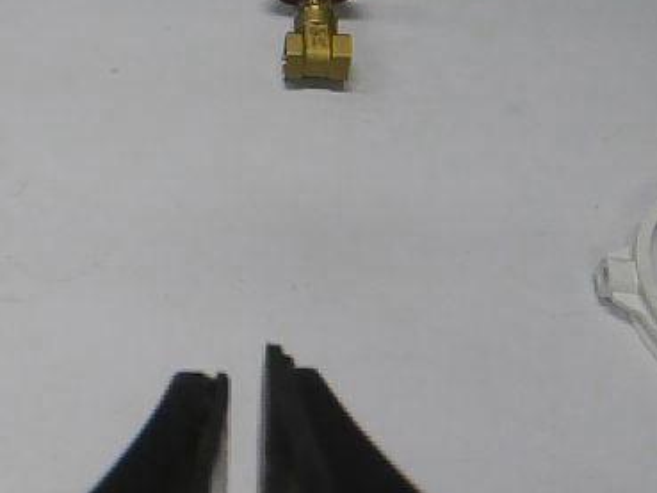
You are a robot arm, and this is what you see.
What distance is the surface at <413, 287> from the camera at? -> 39.4cm
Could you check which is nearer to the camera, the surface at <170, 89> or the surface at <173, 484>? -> the surface at <173, 484>
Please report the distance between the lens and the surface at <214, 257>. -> 39.1cm
